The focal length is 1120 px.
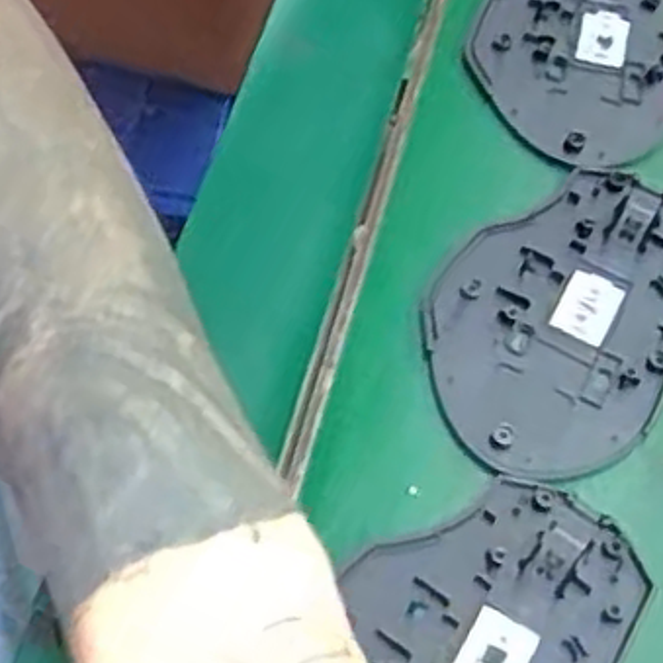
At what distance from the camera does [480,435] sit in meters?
0.32

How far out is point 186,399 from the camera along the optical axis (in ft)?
0.80

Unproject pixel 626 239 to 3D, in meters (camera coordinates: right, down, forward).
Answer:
(0.093, -0.029, 0.351)

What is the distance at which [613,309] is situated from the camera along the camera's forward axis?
1.115 feet

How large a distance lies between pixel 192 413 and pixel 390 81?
187 millimetres

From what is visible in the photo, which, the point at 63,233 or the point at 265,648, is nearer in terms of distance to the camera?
the point at 265,648

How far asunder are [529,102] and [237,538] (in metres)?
0.21

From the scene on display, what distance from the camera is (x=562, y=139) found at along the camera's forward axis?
37.0 centimetres

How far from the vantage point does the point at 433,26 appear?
15.70 inches

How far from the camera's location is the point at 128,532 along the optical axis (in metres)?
0.22

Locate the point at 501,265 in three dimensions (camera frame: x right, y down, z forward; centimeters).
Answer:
(5.2, -2.0, 34.4)

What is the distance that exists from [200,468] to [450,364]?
113mm

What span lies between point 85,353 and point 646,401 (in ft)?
0.55

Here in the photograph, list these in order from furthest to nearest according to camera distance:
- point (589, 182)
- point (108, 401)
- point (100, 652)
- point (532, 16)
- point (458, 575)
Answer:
point (532, 16), point (589, 182), point (458, 575), point (108, 401), point (100, 652)

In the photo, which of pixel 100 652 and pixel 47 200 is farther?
pixel 47 200

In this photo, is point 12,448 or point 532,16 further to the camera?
point 532,16

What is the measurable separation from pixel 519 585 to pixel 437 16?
20.8 cm

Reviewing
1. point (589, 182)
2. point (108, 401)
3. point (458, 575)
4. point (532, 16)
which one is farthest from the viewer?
point (532, 16)

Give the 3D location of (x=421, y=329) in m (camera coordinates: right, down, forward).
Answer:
(0.027, -0.001, 0.334)

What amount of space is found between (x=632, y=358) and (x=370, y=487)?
0.09m

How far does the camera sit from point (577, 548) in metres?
0.30

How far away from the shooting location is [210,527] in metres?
0.23

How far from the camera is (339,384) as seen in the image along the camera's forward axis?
1.094 ft
